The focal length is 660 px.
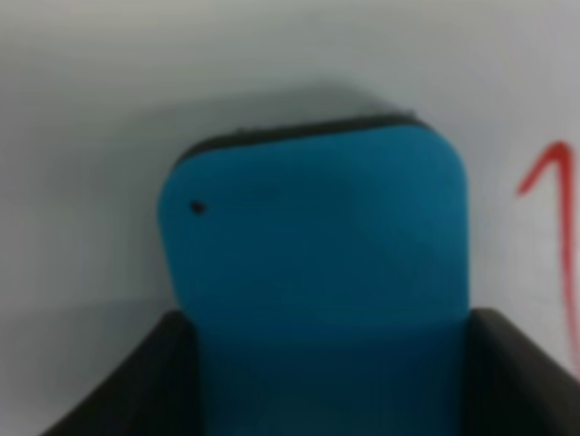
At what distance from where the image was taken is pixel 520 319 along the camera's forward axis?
5.35 inches

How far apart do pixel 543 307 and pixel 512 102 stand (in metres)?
0.042

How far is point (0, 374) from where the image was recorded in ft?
0.437

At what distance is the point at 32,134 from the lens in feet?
0.395

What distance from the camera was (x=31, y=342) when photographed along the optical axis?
0.132 metres

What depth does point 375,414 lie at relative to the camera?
0.383 feet

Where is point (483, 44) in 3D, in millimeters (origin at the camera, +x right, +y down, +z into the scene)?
(34, -31, 120)

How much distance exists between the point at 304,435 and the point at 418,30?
74 mm

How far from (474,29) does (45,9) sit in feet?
0.246

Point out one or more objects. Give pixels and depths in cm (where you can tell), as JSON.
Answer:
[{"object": "eraser", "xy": [314, 263], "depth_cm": 10.9}, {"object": "red stroke", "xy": [567, 252]}]

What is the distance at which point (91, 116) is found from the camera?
0.393ft

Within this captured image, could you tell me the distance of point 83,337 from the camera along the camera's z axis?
0.132m

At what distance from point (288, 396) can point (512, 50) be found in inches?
2.87

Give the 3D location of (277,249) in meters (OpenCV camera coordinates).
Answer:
(-0.002, 0.005, 0.108)

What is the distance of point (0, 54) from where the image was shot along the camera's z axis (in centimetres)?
11.6
